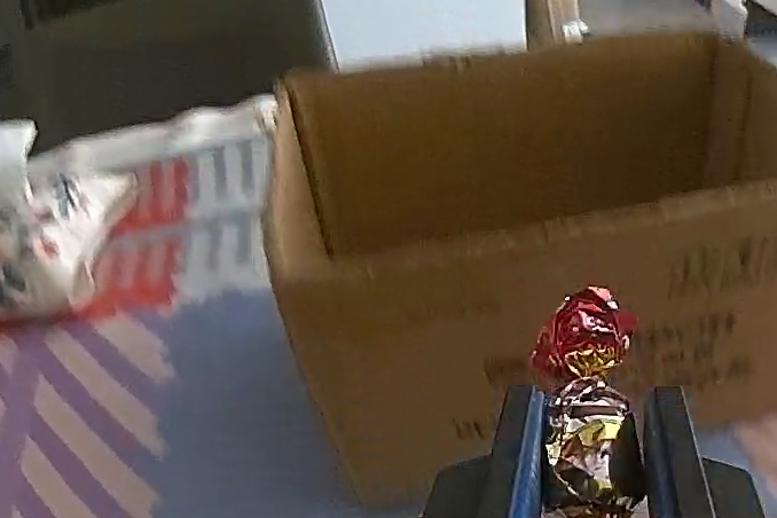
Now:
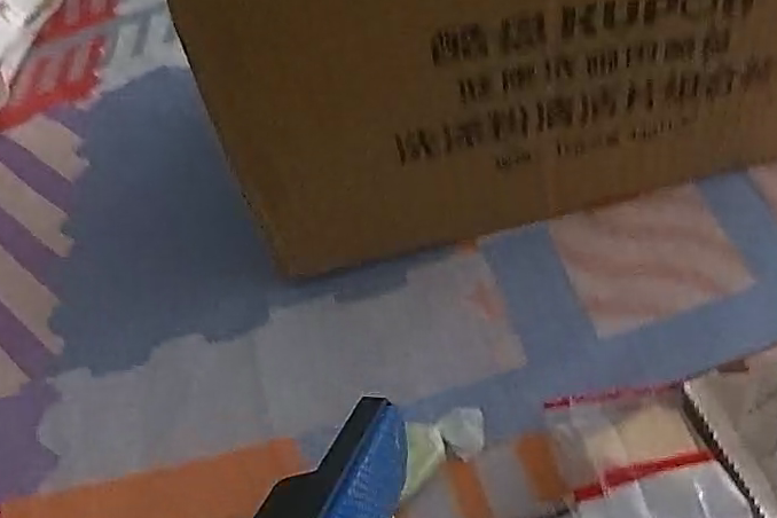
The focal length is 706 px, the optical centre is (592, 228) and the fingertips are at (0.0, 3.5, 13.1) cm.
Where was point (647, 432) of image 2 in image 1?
out of view
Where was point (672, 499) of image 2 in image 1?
out of view
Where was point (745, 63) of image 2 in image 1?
[727, 364]
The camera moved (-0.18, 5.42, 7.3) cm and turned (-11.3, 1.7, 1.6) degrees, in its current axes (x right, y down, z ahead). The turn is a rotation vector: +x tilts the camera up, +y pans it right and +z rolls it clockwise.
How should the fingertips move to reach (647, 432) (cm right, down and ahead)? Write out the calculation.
In image 1: out of view, so can't triangulate
Estimated depth ≈ 19.5 cm
Right of the camera ≈ 1.6 cm
Down from the camera ≈ 5.8 cm
From the fingertips = (right, down, depth) - fingertips = (1.6, 5.8, 19.5) - (0.0, 3.5, 13.1) = (1.6, 2.3, 6.4) cm
Is that point where the fingertips would close? no
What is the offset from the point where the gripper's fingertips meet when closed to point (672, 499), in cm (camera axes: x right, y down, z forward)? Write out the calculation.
In image 1: out of view, so can't triangulate
Estimated depth ≈ 17.5 cm
Right of the camera ≈ 2.1 cm
Down from the camera ≈ 7.1 cm
From the fingertips = (right, down, depth) - fingertips = (2.1, 7.1, 17.5) - (0.0, 3.5, 13.1) = (2.1, 3.6, 4.4) cm
Is that point where the fingertips would close? no
